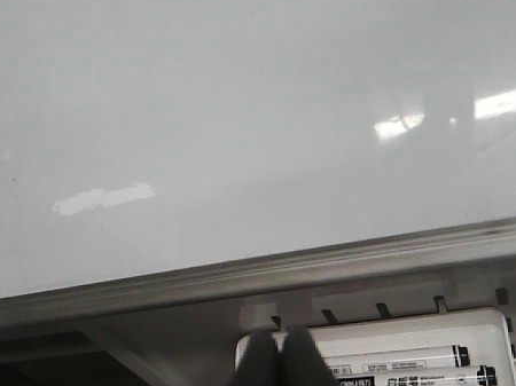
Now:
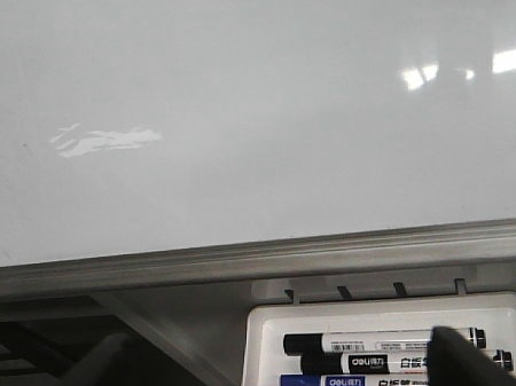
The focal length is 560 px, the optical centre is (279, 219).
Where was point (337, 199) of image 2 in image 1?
[310, 215]
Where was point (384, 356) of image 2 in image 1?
[371, 378]
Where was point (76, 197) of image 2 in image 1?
[63, 227]
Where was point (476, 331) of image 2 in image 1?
[459, 348]
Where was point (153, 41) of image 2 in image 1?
[133, 76]
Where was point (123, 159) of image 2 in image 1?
[107, 188]
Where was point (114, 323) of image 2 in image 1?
[104, 360]
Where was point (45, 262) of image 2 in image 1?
[33, 293]
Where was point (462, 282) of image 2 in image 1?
[442, 300]
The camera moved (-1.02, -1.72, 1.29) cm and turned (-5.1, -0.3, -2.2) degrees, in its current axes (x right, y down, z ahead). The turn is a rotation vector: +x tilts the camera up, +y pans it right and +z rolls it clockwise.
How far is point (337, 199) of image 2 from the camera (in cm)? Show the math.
Same point in image 1: (310, 215)
Lens distortion: small
With the camera's turn undone = (310, 215) rotated by (5.1, 0.3, 2.2) degrees = (314, 166)
Disparity in y = 166 - 199 = -33 px
Pixels from centre = 166 - 219 = -53 px
Depth = (focal length × move down - pixels from centre × move ahead) / disparity = (560 × (-1.72) - (-53) × 1.29) / (-33) = (-963.2 - (-68.37)) / (-33) = -894.83 / (-33) = 27.1 cm
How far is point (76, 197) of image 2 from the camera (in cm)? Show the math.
Same point in image 1: (63, 227)
Lens distortion: small
With the camera's turn undone = (63, 227) rotated by (5.1, 0.3, 2.2) degrees = (66, 169)
Disparity in y = 169 - 197 = -28 px
Pixels from centre = 169 - 219 = -50 px
Depth = (focal length × move down - pixels from centre × move ahead) / disparity = (560 × (-1.72) - (-50) × 1.29) / (-28) = (-963.2 - (-64.5)) / (-28) = -898.7 / (-28) = 32.1 cm
